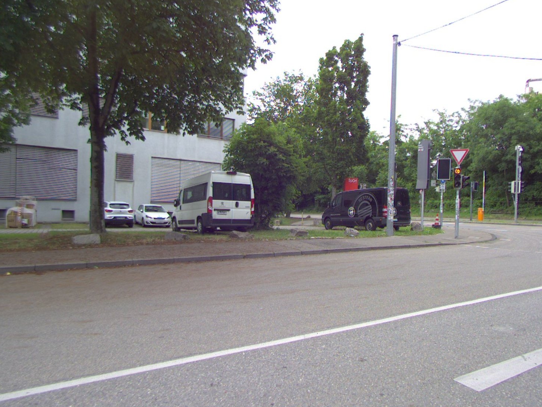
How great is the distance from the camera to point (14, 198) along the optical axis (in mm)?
22212

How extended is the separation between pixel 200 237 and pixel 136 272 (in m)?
4.95

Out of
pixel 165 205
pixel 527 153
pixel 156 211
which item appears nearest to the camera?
pixel 156 211

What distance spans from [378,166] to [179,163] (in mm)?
38995

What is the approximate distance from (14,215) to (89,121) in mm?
11656

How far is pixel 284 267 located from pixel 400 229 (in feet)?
37.4

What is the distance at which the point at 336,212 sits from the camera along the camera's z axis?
2175cm

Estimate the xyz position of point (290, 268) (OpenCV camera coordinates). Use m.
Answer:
(0.47, 1.47, 8.59)

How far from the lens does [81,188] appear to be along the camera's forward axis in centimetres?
2611

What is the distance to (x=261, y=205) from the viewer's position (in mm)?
18373

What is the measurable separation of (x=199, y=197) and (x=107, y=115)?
459 cm

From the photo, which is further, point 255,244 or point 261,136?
point 261,136

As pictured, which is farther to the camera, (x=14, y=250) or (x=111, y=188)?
(x=111, y=188)

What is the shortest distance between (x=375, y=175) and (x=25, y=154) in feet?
145

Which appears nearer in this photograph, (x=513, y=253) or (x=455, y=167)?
(x=513, y=253)

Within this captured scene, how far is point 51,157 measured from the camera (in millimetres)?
25266

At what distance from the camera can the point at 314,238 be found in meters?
13.9

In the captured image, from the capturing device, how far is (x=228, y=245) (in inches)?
454

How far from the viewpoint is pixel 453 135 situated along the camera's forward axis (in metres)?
50.5

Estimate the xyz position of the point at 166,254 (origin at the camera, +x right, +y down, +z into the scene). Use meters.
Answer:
(-2.72, 1.27, 9.55)

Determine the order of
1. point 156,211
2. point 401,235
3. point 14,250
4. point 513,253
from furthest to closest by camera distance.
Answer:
point 156,211 > point 401,235 > point 513,253 > point 14,250

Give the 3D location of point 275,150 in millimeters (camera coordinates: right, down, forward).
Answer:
(196, -2350, 16985)

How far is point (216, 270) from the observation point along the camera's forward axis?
27.1 ft
